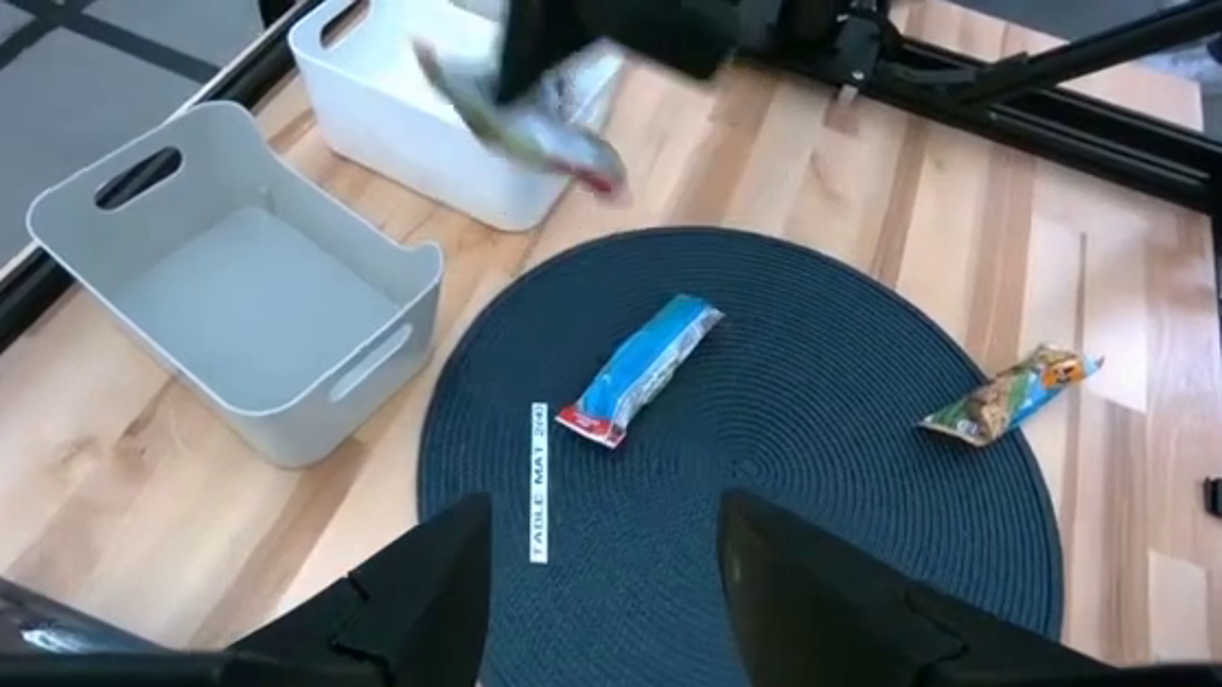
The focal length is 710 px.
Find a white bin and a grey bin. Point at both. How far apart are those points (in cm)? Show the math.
White bin: pixel (388, 143), depth ≈ 47.7 cm
Grey bin: pixel (246, 276), depth ≈ 45.6 cm
Difference across the image ≈ 12.8 cm
Depth difference = 47.7 − 45.6 = 2.1 cm
Total distance = √(difference across the image² + depth difference²) = √(12.8² + 2.1²) = 13.0 cm
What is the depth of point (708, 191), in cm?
53.9
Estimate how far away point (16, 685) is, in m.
0.035
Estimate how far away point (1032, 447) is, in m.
0.453
